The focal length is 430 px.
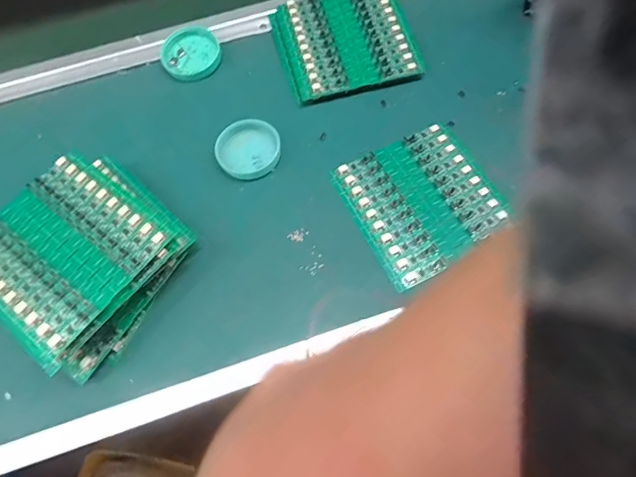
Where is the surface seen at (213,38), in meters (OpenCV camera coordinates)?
(-0.119, -0.230, 0.497)

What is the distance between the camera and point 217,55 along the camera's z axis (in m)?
0.491

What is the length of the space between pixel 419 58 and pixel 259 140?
194 mm

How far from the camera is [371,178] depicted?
1.384 ft

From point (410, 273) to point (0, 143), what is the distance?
1.476 feet

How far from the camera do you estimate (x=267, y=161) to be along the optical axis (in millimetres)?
435

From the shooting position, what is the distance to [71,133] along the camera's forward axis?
1.556 ft

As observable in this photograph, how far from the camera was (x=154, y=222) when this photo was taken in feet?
1.171

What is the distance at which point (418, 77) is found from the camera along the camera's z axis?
18.30 inches

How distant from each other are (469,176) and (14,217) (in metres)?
0.411

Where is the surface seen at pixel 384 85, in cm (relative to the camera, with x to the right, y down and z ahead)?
(7.1, -16.3, 46.1)

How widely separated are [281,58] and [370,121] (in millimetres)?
132

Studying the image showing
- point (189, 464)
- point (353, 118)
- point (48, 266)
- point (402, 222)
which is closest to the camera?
point (48, 266)

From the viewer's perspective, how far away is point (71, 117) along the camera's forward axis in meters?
0.479

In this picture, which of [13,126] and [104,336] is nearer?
[104,336]

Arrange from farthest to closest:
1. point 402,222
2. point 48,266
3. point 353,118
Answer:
1. point 353,118
2. point 402,222
3. point 48,266

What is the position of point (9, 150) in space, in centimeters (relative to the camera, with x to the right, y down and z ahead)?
(-33.0, -9.4, 46.3)

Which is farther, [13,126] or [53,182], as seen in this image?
[13,126]

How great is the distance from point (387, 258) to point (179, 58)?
33.4cm

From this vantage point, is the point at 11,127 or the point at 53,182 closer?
the point at 53,182

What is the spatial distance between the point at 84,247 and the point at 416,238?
283mm

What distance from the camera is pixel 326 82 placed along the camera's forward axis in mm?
459

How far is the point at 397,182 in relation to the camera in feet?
1.373
